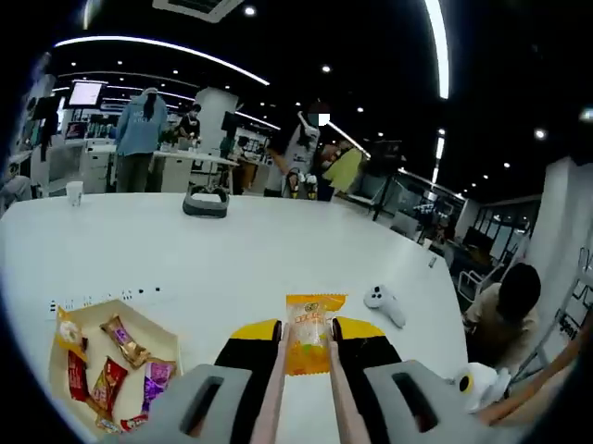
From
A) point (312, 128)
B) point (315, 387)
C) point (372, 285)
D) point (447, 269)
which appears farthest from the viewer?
point (312, 128)

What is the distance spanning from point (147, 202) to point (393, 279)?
935mm

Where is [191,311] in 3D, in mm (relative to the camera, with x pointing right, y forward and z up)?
(-179, 259, -134)

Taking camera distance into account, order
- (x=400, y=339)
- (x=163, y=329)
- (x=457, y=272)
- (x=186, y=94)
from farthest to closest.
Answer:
(x=186, y=94), (x=457, y=272), (x=400, y=339), (x=163, y=329)

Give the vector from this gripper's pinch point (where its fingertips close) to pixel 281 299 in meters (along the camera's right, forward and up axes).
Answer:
(-0.040, 0.250, -0.092)

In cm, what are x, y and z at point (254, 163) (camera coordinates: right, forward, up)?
(-112.5, 431.0, 152.5)

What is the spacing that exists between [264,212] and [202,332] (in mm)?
685

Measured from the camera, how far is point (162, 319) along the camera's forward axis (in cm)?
21.6

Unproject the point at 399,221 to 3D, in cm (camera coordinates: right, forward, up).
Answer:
(256.8, 472.6, 18.3)

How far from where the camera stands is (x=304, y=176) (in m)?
1.512

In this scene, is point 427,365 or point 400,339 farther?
point 400,339

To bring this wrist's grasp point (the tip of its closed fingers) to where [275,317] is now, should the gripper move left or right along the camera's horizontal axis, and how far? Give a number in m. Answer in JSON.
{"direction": "left", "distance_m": 0.045}

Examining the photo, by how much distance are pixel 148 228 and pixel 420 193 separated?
242.14 inches

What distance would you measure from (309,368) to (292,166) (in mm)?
1446

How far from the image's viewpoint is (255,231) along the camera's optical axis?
64.8cm

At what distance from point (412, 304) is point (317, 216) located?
2.383 ft

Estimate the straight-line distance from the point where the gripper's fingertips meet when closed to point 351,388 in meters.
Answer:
0.079

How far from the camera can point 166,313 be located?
0.230m

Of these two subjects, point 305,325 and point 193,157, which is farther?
point 193,157

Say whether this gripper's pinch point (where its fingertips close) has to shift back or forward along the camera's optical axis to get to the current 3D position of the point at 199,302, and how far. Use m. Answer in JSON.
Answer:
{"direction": "forward", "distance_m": 0.162}

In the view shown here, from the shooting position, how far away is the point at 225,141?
323.9cm

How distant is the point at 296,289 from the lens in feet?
1.379

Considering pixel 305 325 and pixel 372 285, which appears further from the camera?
pixel 372 285

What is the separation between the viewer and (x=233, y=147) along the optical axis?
3440 millimetres

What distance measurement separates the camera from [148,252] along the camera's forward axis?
335 mm

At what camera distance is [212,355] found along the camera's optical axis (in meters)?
0.204

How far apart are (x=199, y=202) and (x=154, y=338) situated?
50.3cm
